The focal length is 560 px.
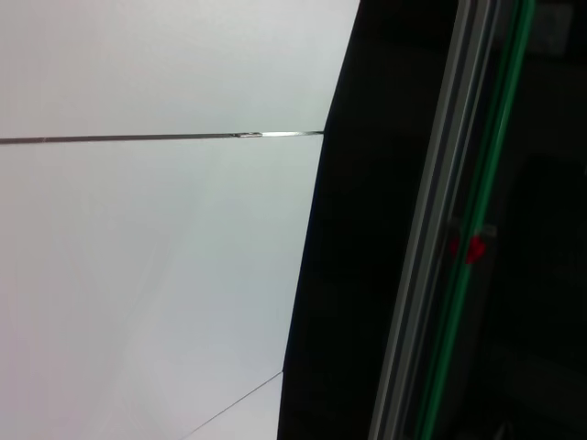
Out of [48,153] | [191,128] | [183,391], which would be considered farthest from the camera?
[183,391]

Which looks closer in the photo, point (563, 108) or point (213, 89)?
point (213, 89)

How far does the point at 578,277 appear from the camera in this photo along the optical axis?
2.202m

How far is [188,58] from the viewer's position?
560 mm

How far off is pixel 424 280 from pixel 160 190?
72.52 inches

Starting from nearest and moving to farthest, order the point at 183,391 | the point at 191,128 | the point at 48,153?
the point at 48,153 → the point at 191,128 → the point at 183,391

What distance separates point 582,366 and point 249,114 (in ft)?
6.962

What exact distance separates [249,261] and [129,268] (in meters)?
0.217

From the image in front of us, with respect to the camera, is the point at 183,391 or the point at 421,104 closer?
the point at 183,391

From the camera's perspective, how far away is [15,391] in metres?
0.491

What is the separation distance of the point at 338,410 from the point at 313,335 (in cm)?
37.3

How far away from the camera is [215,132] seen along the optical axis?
0.632m

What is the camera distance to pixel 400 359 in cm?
238.7

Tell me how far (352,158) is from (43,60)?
205.8cm

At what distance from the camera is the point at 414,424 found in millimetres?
2456

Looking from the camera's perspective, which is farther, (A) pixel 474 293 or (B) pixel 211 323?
(A) pixel 474 293

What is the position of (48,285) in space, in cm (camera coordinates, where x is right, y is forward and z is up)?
(-21.1, 49.7, -5.5)

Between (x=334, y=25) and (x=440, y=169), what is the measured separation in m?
1.558

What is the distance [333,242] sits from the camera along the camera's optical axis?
8.374 feet

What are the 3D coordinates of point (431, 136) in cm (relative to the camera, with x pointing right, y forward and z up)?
(56.7, 221.0, 34.3)

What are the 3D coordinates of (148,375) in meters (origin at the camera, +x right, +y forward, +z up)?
(-0.158, 0.638, -0.173)

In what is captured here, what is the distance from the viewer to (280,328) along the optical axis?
2.894ft

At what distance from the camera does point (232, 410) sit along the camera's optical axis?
0.814m
